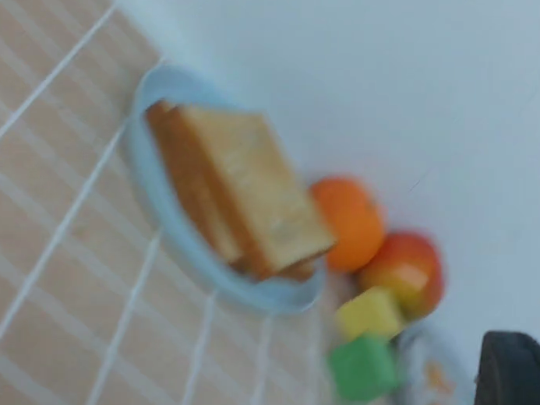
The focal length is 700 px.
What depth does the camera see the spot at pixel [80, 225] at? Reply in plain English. 35.3 cm from the camera.
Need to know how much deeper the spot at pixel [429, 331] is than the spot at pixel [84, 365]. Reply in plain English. I'd say 36.6 cm.
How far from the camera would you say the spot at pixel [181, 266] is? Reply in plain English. That's 40.8 cm.
